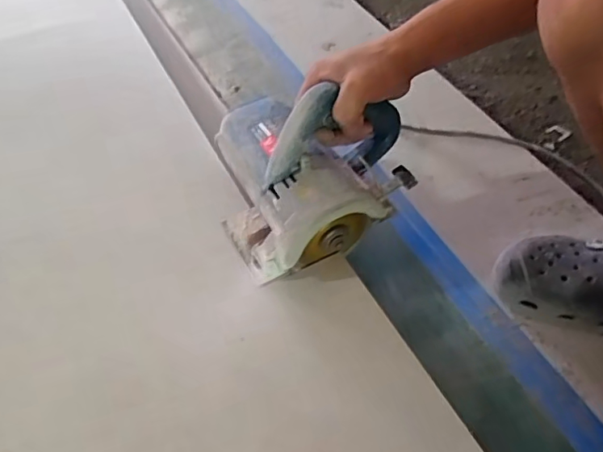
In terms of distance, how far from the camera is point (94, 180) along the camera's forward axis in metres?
0.64

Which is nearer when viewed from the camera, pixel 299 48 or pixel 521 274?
pixel 521 274

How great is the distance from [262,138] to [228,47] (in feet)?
1.41

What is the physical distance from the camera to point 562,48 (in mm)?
326

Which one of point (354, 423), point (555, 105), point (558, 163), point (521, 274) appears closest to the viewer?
point (354, 423)

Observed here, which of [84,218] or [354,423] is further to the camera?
[84,218]

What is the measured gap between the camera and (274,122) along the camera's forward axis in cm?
57.0

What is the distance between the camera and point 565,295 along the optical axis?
0.55m

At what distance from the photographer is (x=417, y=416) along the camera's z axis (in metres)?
0.51

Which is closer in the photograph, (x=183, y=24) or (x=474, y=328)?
(x=474, y=328)

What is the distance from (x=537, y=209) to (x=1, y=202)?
657 millimetres

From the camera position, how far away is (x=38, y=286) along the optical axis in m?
0.58

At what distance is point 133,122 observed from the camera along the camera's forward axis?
0.70 meters

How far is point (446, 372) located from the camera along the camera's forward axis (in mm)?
549

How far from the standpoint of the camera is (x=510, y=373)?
1.767 ft

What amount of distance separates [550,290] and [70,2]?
2.793 feet

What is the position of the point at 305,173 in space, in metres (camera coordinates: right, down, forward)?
(0.004, -0.051, 0.513)

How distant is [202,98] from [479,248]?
1.481 ft

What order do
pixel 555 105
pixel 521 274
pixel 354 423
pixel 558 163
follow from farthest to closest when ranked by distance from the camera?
1. pixel 555 105
2. pixel 558 163
3. pixel 521 274
4. pixel 354 423

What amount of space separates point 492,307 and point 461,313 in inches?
1.39

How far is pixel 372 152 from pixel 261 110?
133 millimetres

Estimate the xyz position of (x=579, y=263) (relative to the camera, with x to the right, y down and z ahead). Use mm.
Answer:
(298, 40, 551)

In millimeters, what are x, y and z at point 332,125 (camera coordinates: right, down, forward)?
(29, -95, 496)
